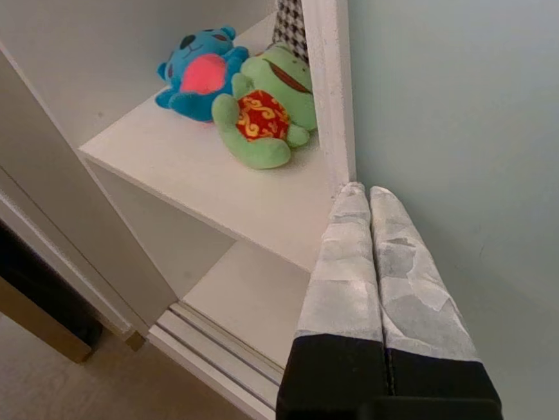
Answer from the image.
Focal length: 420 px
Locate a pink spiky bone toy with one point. not in the image
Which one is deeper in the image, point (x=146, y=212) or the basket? not in frame
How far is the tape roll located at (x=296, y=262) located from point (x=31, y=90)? not visible
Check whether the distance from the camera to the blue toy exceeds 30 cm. yes
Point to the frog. (x=264, y=115)
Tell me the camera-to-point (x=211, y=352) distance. 89.0 cm
